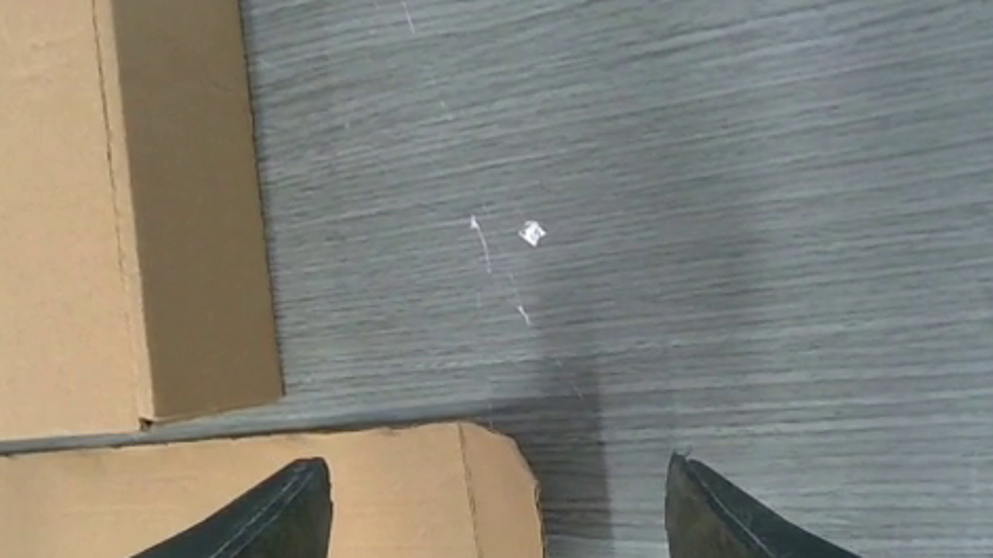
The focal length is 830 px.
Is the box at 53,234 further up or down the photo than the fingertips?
Up
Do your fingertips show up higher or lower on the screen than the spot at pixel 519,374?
Lower
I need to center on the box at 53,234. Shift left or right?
Left
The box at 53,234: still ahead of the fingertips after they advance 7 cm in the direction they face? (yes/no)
Yes
